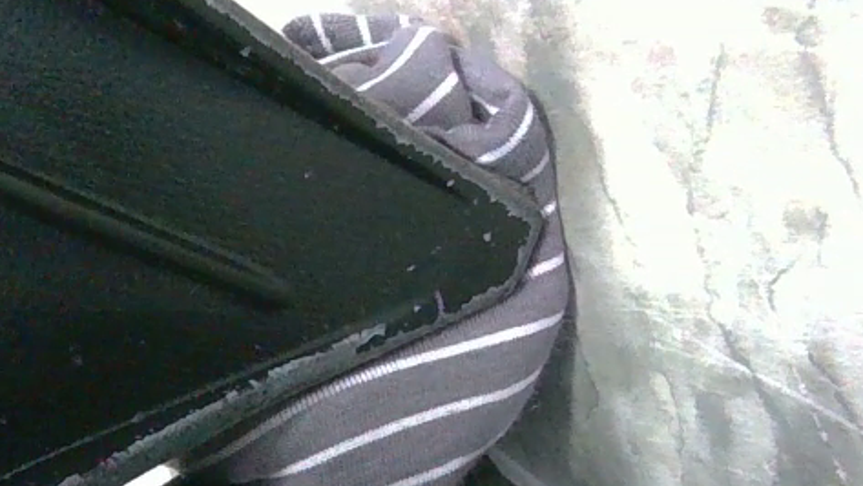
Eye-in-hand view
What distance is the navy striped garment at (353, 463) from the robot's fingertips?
approx. 5.5cm
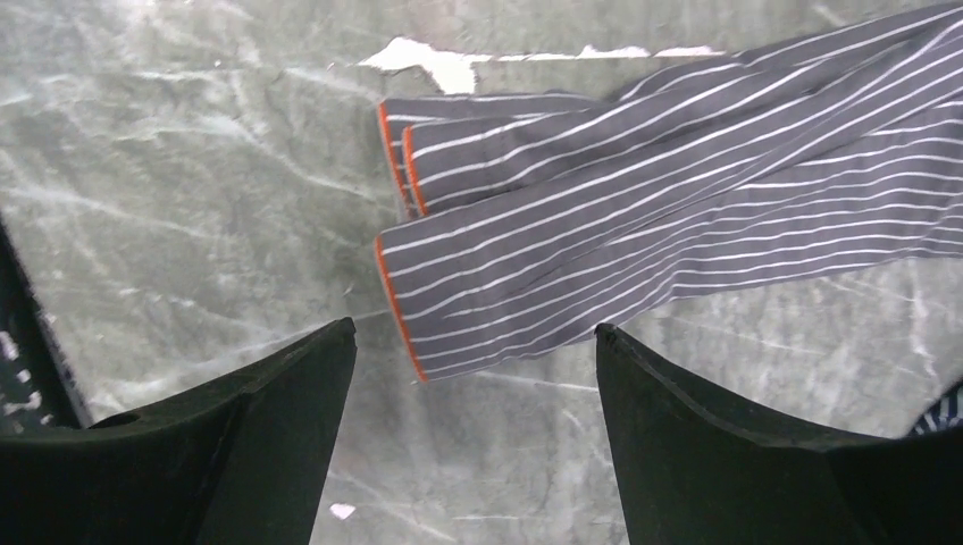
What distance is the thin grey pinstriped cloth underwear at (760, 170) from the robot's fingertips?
approx. 10.2cm
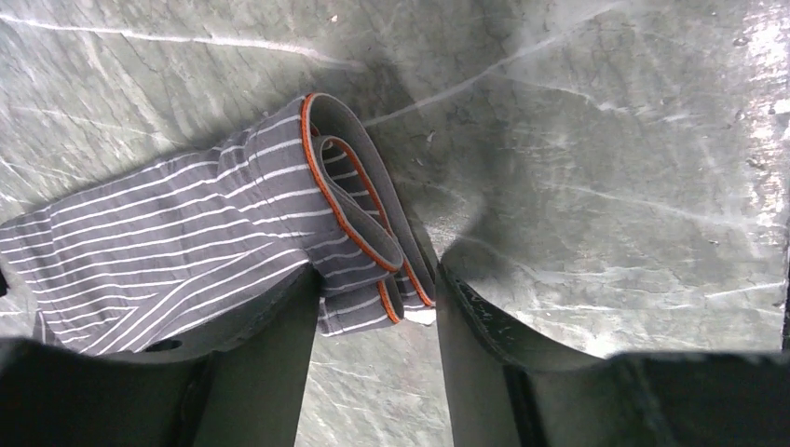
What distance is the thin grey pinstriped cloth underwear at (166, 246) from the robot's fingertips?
approx. 10.3cm
